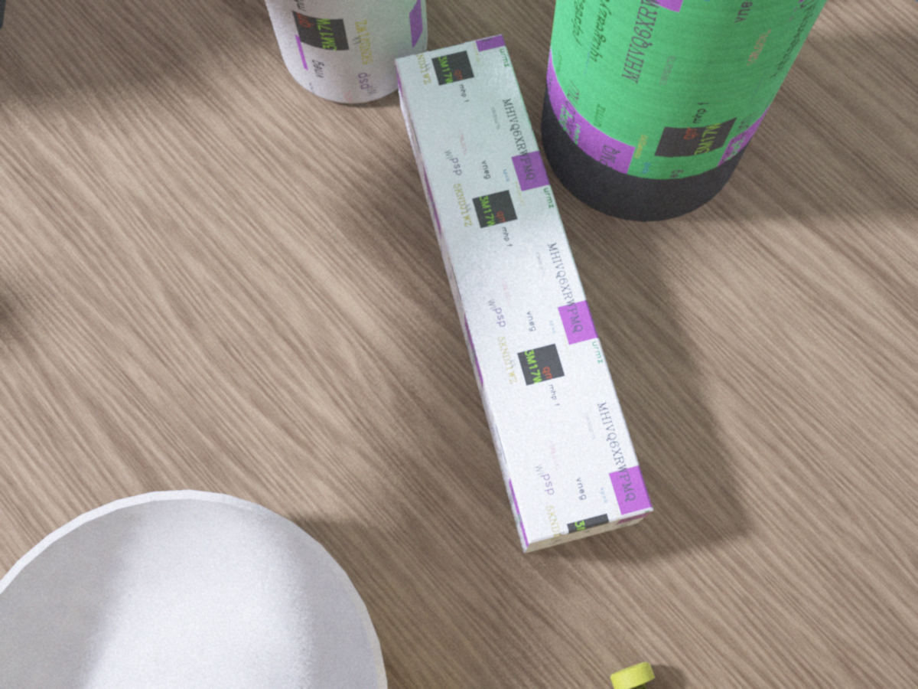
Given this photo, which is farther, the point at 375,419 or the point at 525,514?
the point at 375,419

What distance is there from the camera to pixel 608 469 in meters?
0.354

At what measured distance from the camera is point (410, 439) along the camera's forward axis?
39.7cm

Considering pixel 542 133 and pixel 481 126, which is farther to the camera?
pixel 542 133

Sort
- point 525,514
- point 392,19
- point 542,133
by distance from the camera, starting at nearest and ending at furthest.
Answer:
1. point 525,514
2. point 392,19
3. point 542,133

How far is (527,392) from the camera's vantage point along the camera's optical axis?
1.192 ft

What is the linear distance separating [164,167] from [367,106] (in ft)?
0.305

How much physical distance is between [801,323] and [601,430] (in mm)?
110

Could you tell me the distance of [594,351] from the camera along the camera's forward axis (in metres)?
0.368

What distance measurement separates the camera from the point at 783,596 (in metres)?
0.378

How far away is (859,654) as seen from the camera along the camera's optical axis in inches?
14.61

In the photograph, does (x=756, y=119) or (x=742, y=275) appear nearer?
(x=756, y=119)

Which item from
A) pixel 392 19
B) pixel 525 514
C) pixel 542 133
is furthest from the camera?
pixel 542 133

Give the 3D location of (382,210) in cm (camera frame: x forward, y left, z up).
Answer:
(42.7, 3.3, 5.8)

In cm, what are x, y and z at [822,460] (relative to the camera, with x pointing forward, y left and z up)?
(39.3, -14.3, -4.6)

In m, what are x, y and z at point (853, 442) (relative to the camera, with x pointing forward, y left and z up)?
(0.395, -0.156, -0.039)

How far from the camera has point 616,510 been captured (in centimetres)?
35.0

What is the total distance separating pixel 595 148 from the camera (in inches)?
15.04

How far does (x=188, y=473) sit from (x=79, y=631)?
6.9 centimetres

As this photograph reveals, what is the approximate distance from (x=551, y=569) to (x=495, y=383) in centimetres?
7.7

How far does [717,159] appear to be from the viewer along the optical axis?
38.0 cm

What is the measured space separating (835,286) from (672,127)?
117 mm

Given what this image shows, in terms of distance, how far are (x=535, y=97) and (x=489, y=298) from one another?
0.117 metres
